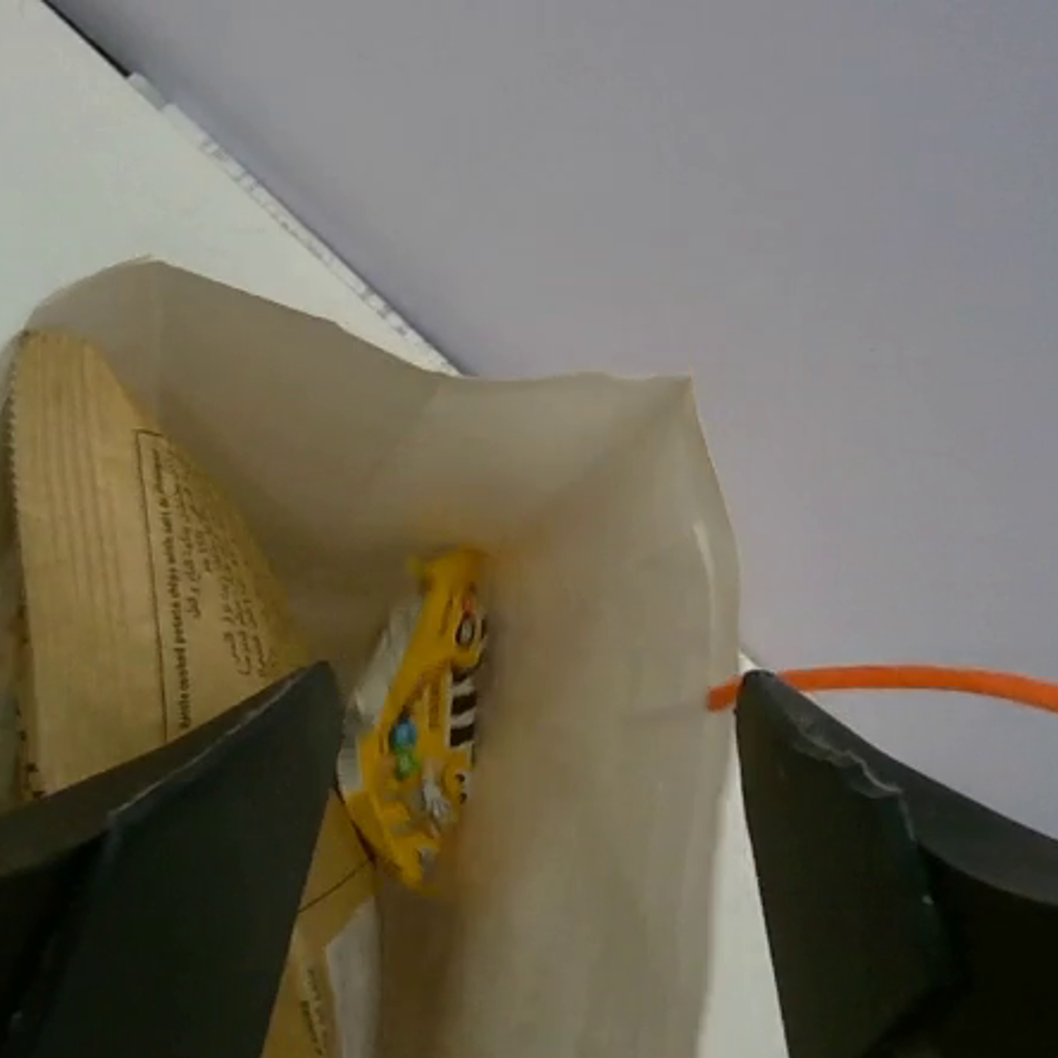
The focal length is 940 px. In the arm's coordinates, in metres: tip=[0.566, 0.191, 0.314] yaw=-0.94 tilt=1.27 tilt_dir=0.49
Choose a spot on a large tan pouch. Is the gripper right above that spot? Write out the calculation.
Large tan pouch: pixel (110, 594)
Where the gripper would land: (270, 834)
Error right in the picture ≈ -0.065 m
Error up in the picture ≈ 0.018 m
Picture right, in the arm's axes = (cos(yaw), sin(yaw)) = (cos(-0.94), sin(-0.94)) = (0.590, -0.808)
Picture up, in the arm's axes = (-sin(yaw), cos(yaw)) = (0.808, 0.590)
Move = error right · picture right + error up · picture up = -0.065 · (0.590, -0.808) + 0.018 · (0.808, 0.590) = (-0.024, 0.063) m
Goal = tip + move = (0.566, 0.191) + (-0.024, 0.063) = (0.542, 0.254) m
Distance to move = √((-0.024)² + 0.063²) = 0.067 m
Lined up (within 0.02 m)? 0.067 ≥ 0.02, so no
